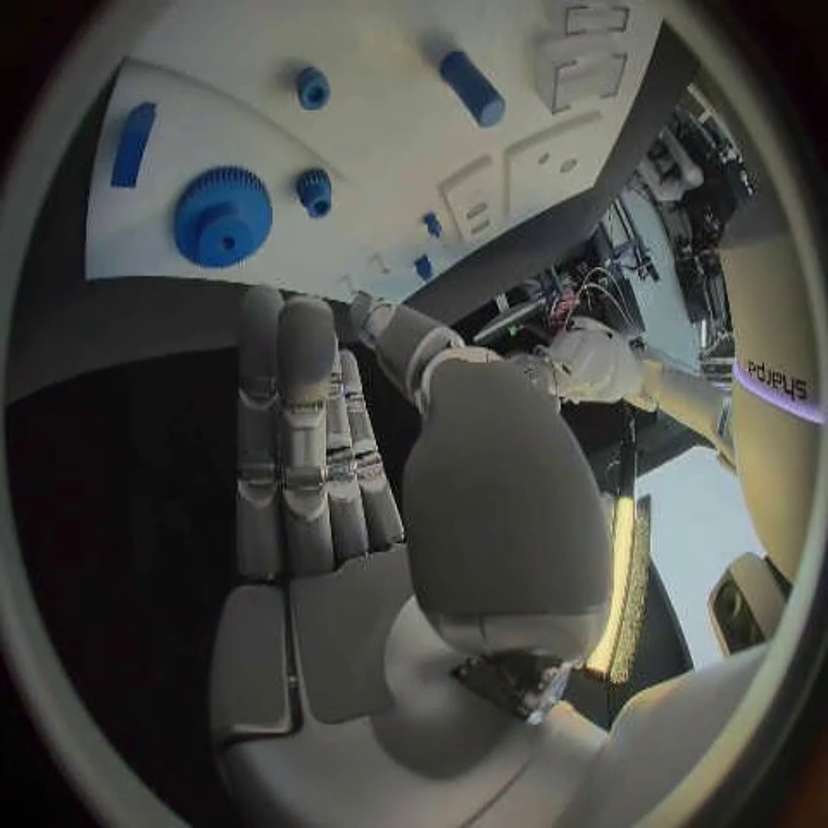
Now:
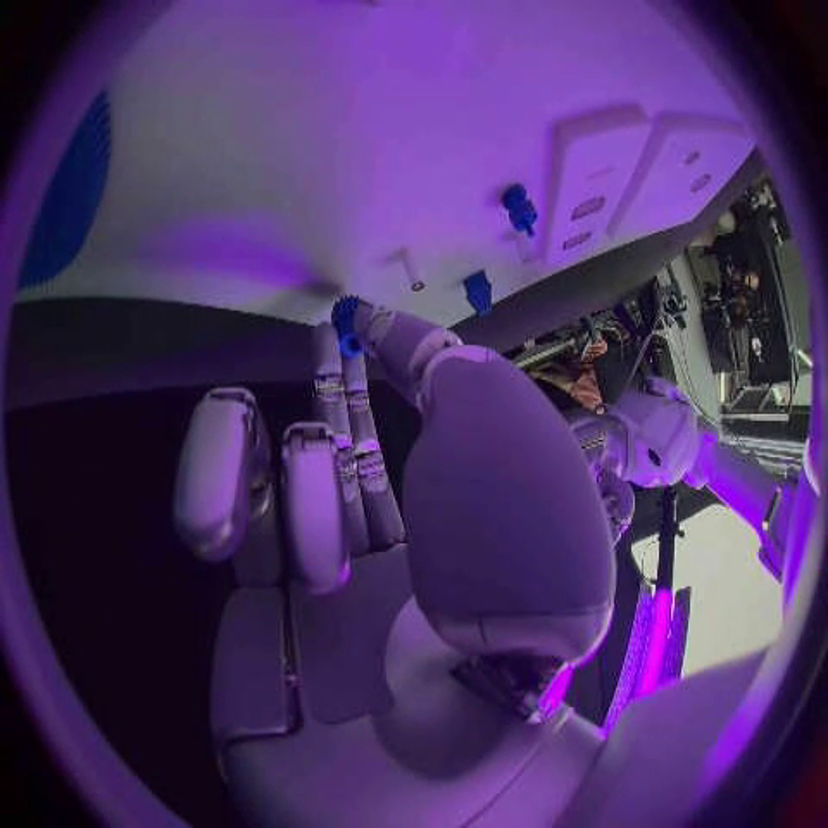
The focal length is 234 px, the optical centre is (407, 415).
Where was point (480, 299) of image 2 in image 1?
[424, 272]
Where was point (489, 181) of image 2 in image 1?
[413, 217]
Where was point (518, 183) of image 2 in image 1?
[431, 212]
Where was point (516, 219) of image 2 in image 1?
[430, 230]
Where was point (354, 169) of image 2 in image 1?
[354, 228]
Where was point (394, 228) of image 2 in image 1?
[371, 246]
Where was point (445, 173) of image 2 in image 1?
[392, 220]
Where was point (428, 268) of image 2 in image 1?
[391, 260]
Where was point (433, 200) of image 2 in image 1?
[388, 231]
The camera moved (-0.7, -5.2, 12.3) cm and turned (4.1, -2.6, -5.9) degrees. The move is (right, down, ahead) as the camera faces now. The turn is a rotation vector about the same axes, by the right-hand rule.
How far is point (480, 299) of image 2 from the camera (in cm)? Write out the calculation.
In image 1: (424, 272)
Lens distortion: too large to triangulate
Depth ≈ 16.2 cm
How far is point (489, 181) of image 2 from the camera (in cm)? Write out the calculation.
In image 1: (413, 217)
Lens distortion: too large to triangulate
Depth ≈ 8.2 cm
